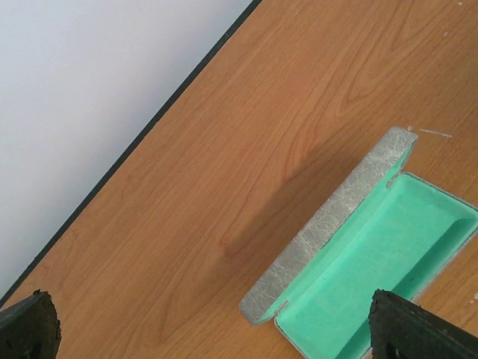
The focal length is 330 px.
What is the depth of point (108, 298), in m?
0.366
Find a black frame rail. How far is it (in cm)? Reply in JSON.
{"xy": [154, 119], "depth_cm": 46.5}
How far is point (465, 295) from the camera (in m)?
0.226
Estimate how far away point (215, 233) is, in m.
0.335
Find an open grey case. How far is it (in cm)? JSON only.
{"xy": [335, 217], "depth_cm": 20.6}
